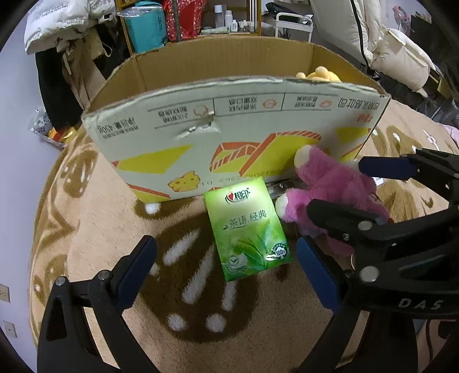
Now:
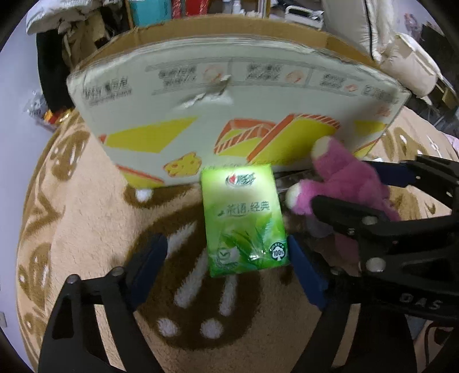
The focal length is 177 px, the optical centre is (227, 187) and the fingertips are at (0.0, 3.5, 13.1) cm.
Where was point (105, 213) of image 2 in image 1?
[118, 225]
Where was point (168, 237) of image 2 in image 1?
[175, 243]
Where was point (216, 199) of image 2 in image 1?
[220, 215]
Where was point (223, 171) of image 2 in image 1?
[222, 190]
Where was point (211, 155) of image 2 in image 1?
[208, 173]
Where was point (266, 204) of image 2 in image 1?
[263, 213]
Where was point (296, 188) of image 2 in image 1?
[284, 198]
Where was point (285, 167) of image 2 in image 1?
[275, 176]
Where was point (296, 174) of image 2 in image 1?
[286, 181]
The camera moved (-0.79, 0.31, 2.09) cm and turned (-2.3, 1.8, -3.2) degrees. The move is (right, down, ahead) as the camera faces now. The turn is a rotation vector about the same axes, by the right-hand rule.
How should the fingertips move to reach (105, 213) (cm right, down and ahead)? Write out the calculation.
Same point in image 1: (118, 225)
Lens distortion: too large to triangulate
Depth ≈ 13.3 cm
Right of the camera ≈ -11.1 cm
Down from the camera ≈ 2.5 cm
From the fingertips = (right, down, depth) - fingertips = (-11.1, 2.5, 13.3) - (0.0, 3.5, 13.1) = (-11.1, -1.0, 0.2) cm
Between the fingers? no
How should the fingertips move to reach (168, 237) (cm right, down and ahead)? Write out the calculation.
Same point in image 1: (175, 243)
Lens distortion: small
With the camera's turn undone = (175, 243) rotated by (2.3, -1.8, 3.2) degrees = (167, 233)
Parallax in y = 233 - 237 = -4 px, too small to triangulate
Depth ≈ 12.8 cm
Right of the camera ≈ -4.5 cm
Down from the camera ≈ 3.9 cm
From the fingertips = (right, down, depth) - fingertips = (-4.5, 3.9, 12.8) - (0.0, 3.5, 13.1) = (-4.5, 0.4, -0.3) cm
Between the fingers? maybe
